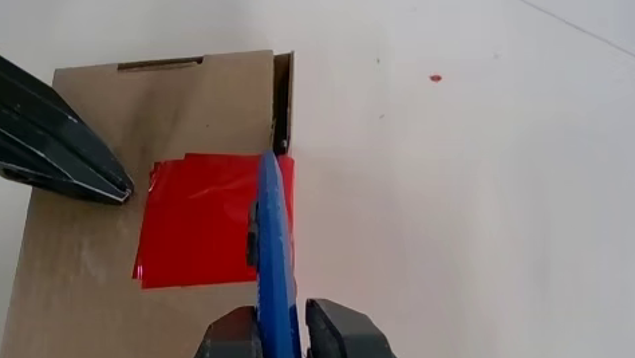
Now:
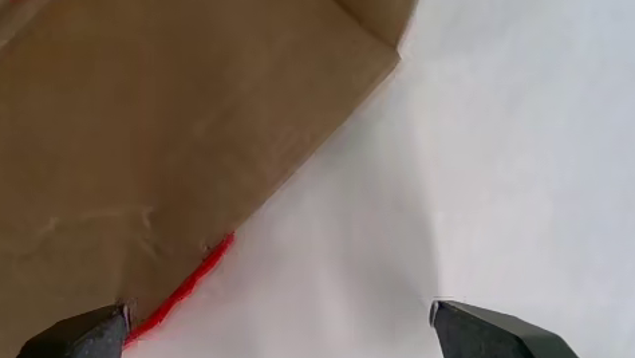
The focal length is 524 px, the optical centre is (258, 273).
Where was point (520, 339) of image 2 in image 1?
on the gripper
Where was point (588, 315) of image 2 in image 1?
out of view
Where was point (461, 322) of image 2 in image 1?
on the gripper
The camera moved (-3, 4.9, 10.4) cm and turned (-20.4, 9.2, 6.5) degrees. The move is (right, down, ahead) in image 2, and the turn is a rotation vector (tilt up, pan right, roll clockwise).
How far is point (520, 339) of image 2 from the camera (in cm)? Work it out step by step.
Match in image 1: it moves with the camera, so can't triangulate
Depth by eye ≈ 7.4 cm
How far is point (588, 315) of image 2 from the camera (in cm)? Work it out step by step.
Match in image 1: out of view, so can't triangulate
Depth by eye ≈ 11.4 cm
